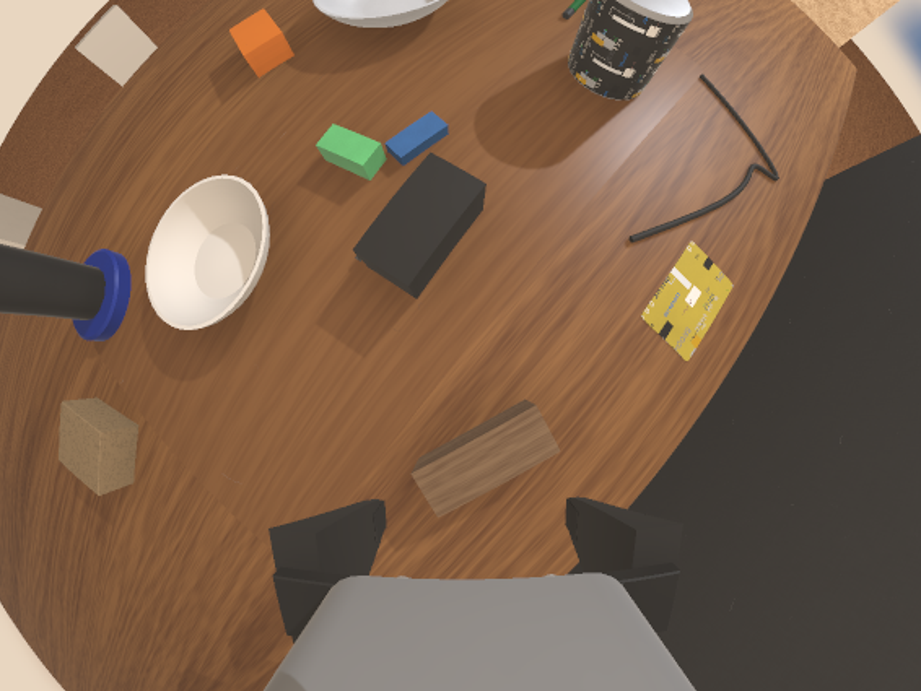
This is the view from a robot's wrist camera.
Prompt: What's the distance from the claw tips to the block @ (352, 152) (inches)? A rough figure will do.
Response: 10

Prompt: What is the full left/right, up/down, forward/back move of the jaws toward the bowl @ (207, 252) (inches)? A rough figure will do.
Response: left 9, up 6, forward 4

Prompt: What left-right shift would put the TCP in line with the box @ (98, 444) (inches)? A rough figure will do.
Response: left 12

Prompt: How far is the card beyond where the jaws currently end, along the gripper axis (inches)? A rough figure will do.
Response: 4

